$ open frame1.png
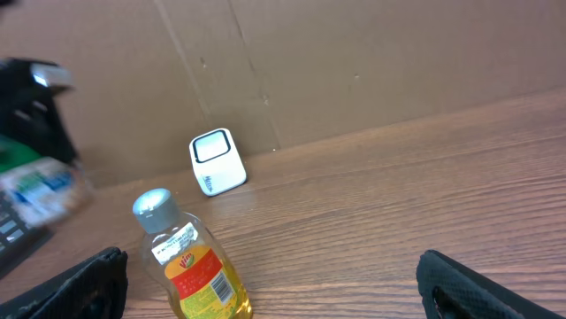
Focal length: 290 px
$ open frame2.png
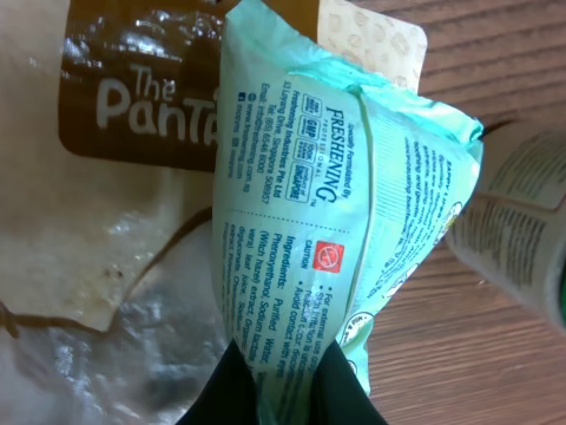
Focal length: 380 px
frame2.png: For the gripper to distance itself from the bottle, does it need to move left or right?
Left.
